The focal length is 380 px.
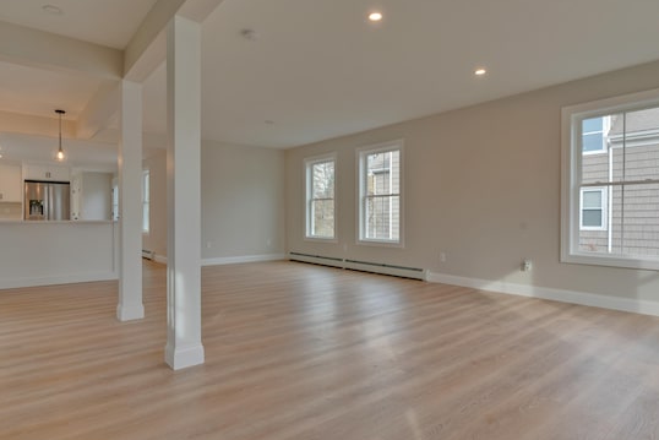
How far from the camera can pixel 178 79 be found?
2.58 metres

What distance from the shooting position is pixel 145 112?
584 centimetres

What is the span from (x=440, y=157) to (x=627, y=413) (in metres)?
4.37

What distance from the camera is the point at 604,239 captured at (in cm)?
445

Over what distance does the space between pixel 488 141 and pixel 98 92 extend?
5258 mm

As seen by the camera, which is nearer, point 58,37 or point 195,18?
point 195,18

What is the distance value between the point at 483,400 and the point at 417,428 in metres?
0.53

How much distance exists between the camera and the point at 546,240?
15.7 feet

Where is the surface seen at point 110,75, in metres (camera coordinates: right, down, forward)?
(-2.12, -1.40, 3.60)

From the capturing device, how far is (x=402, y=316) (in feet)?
12.9

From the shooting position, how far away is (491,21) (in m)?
3.12

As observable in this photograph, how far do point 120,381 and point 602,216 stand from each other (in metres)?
5.08

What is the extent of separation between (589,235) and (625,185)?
26.4 inches

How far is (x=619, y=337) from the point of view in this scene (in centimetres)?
329

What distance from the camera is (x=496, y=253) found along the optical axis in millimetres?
5277

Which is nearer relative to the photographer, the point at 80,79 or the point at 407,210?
the point at 80,79

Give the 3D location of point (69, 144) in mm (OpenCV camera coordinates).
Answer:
(-5043, -1472, 7197)

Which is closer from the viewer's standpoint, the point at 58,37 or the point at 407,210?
the point at 58,37

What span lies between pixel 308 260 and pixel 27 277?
4.89 metres

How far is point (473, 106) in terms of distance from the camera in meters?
5.49

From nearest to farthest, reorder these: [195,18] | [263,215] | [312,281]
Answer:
[195,18], [312,281], [263,215]

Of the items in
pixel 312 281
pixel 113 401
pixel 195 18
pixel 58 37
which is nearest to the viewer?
pixel 113 401

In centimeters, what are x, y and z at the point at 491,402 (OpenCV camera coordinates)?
(92, 103, 216)
